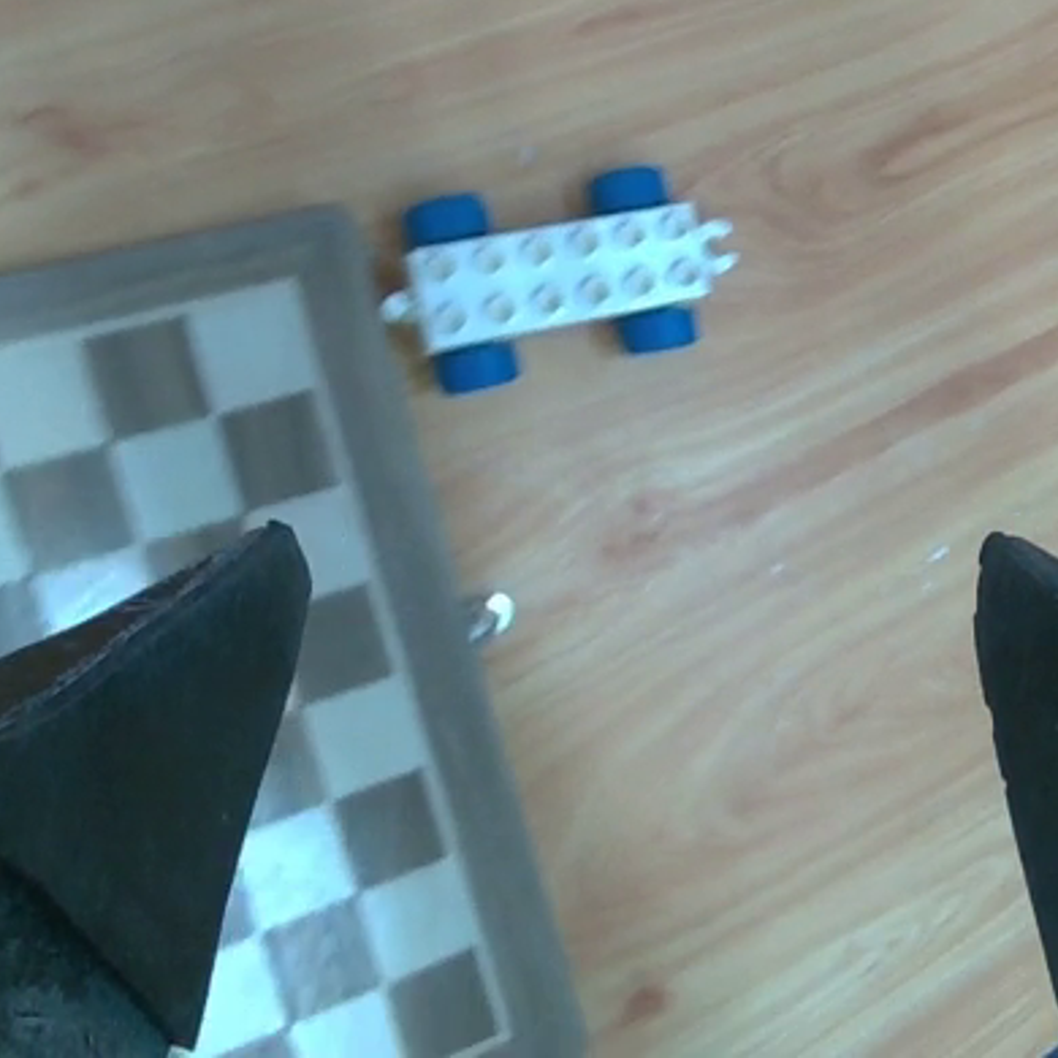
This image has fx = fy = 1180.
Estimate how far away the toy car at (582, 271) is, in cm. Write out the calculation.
True span ≈ 11.2 cm
Edge pixels: (382, 308), (713, 247)
Span in pixels = √((713 - 382)² + (308 - 247)²) = 337 px
Distance from the camera = focal length × true span / span in pixels = 1180 × 11.2 / 337 = 39.2 cm
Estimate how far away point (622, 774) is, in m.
0.417
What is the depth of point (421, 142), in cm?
39.3
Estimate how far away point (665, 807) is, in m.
0.422
